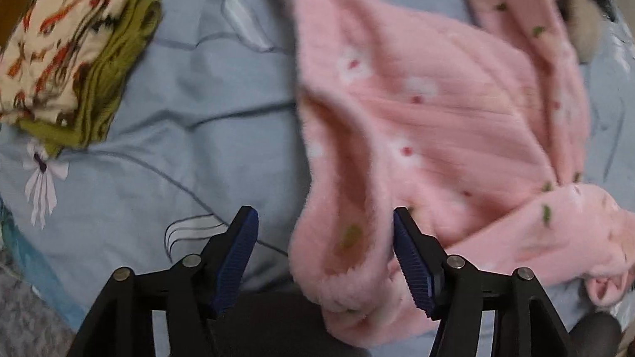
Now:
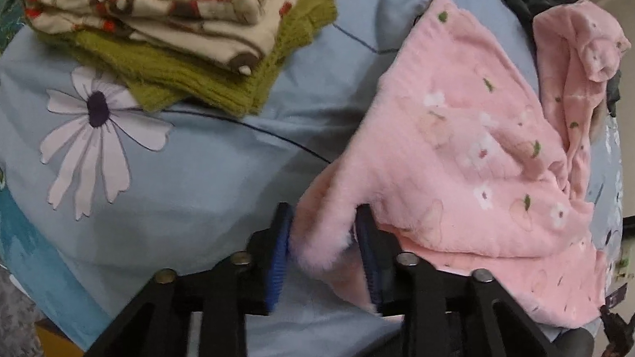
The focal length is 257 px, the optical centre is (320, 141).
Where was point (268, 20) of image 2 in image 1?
[67, 86]
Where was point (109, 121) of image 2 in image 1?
[47, 168]
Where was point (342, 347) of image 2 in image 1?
hidden
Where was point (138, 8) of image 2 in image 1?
[26, 104]
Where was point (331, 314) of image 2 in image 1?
hidden
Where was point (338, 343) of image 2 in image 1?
hidden
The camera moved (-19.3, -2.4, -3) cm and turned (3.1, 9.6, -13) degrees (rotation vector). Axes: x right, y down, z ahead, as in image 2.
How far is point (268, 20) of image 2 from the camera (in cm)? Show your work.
Same point in image 1: (67, 86)
Lens distortion: too large to triangulate
Estimated depth ≈ 13.0 cm
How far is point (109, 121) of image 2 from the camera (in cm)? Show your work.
Same point in image 1: (47, 168)
Lens distortion: too large to triangulate
Estimated depth ≈ 14.1 cm
